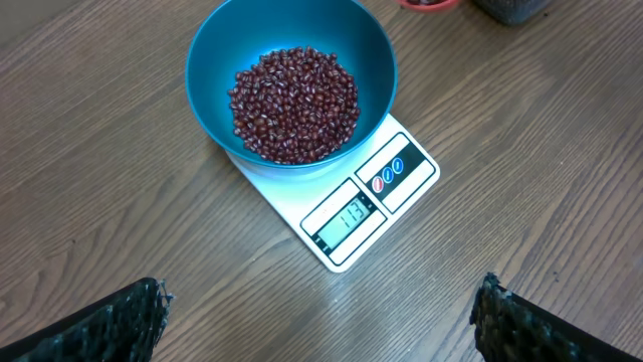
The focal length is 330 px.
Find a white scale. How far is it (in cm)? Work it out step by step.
Pixel: (340, 200)
Endpoints: (282, 217), (392, 116)
Apparent size = √((392 - 282)² + (217 - 116)²) = 149 px
Actual size ≈ 15.1 cm
Depth = focal length × actual size / apparent size = 330 × 15.1 / 149 = 33.4 cm
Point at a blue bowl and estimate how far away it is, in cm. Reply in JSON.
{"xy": [251, 28], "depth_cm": 30.0}
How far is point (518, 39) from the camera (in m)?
0.397
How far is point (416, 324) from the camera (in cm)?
30.5
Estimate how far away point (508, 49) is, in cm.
39.2
